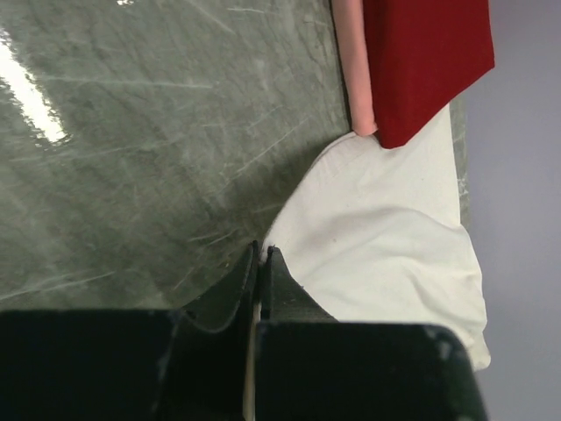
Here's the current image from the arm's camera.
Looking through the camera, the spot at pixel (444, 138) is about 40.6 centimetres away.
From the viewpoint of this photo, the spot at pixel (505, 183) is 52.3 centimetres away.
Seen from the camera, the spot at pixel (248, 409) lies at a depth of 8.1 centimetres.
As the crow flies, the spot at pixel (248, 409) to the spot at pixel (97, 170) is 15.5 centimetres.
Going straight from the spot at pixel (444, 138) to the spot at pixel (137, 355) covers 44.1 centimetres.
